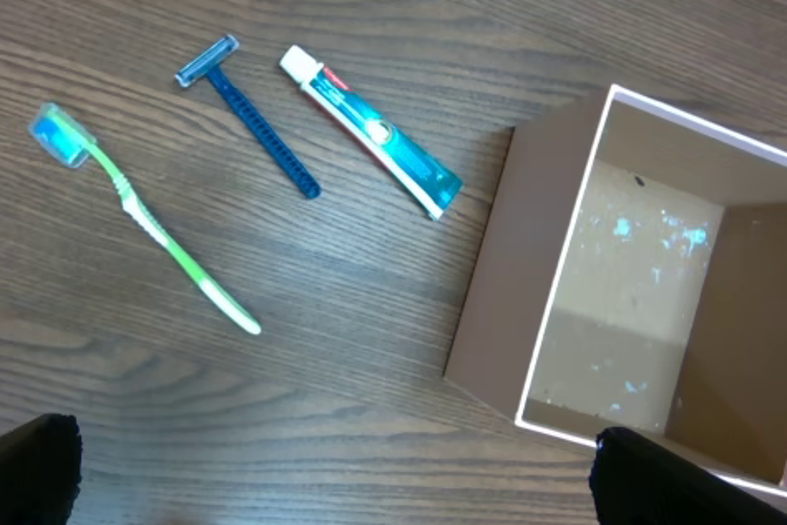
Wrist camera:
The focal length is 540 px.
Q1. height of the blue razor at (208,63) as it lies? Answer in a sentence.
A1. It's 18 millimeters tall.

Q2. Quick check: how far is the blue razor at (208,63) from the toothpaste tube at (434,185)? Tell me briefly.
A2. Just about 163 millimeters.

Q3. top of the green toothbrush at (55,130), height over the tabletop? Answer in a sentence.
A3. Its top is 16 millimeters up.

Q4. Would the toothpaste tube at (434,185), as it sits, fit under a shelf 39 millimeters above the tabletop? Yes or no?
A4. Yes.

